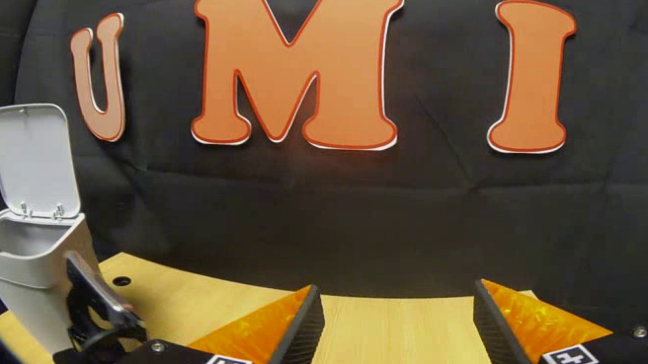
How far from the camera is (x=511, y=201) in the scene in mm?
473

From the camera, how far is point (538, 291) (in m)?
0.535

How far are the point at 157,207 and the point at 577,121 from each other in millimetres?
842

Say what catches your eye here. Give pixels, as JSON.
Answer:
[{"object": "white desktop garbage bin", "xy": [24, 267]}]

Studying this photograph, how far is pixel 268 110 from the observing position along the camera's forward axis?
1.585 feet

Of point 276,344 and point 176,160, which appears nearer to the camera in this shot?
point 276,344

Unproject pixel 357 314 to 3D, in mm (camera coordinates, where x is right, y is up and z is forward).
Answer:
(53, -297, 573)

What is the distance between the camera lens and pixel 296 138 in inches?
19.43

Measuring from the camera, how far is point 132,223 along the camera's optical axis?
26.31 inches

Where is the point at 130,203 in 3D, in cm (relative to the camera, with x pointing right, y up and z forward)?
(-45.6, -7.0, 64.2)

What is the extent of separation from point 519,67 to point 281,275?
621 mm

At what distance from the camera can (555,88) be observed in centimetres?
39.1

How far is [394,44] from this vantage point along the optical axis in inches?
16.62

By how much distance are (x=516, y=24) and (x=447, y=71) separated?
154 millimetres

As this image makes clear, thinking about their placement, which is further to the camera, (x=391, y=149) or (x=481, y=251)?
(x=481, y=251)

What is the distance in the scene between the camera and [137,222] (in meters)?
0.661

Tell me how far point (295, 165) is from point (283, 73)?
0.547 ft

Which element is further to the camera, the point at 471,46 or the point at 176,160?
the point at 176,160
